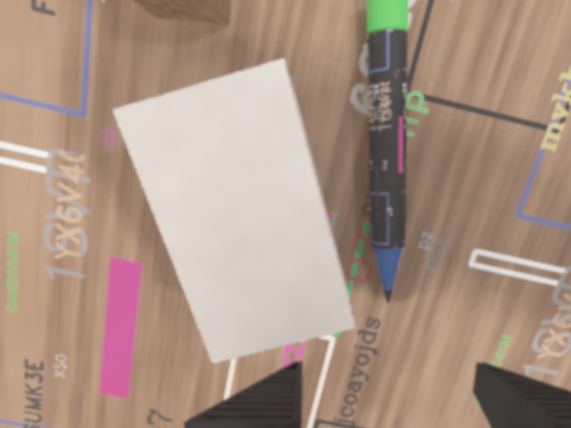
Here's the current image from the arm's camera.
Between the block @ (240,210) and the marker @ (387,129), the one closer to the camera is the block.
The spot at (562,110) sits 16.5 centimeters from the camera.
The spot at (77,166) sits 18.7 centimeters from the camera.
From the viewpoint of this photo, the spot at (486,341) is 18.5 centimeters away.
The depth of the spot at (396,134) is 15.7 centimeters.
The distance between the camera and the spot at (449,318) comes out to 18.5 centimeters.
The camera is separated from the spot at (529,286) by 17.8 centimeters.
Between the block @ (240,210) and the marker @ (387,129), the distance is 7.3 centimeters.
